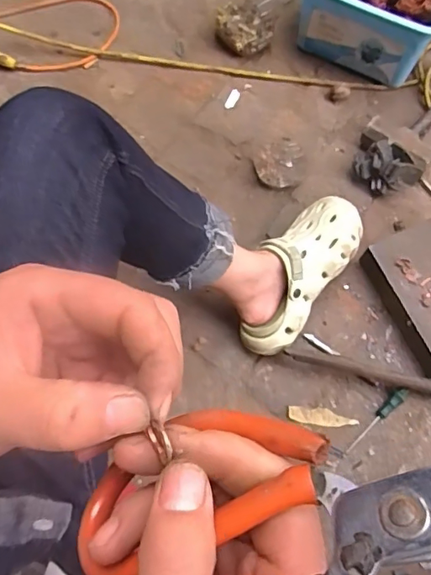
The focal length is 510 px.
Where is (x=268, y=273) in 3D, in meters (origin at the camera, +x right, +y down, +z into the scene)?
(0.075, -0.020, 0.725)

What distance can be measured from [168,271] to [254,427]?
438mm

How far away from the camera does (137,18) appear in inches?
39.14

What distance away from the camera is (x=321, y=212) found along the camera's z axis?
76.2 centimetres

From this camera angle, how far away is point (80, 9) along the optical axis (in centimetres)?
98.9

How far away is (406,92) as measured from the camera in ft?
3.003

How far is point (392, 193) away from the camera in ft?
2.811

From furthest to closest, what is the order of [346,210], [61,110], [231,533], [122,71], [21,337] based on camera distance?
[122,71] → [346,210] → [61,110] → [21,337] → [231,533]

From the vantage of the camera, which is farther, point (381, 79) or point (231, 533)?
point (381, 79)

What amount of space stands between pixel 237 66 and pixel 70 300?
0.870 m

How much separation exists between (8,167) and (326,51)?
27.11 inches

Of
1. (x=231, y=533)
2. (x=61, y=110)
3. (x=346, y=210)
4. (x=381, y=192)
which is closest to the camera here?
(x=231, y=533)

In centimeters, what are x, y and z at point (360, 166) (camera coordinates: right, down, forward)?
(24.0, -19.9, 84.3)

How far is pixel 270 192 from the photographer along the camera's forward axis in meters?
0.885

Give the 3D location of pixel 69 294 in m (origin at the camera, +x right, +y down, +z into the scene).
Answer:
(-0.054, 0.003, 0.188)

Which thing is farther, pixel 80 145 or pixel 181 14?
pixel 181 14

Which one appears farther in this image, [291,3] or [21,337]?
[291,3]

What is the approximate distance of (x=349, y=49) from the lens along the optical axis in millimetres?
875

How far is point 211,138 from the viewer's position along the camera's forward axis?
915 millimetres

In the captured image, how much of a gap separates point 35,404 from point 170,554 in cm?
6.2

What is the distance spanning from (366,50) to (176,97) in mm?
342

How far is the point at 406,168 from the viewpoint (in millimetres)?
810
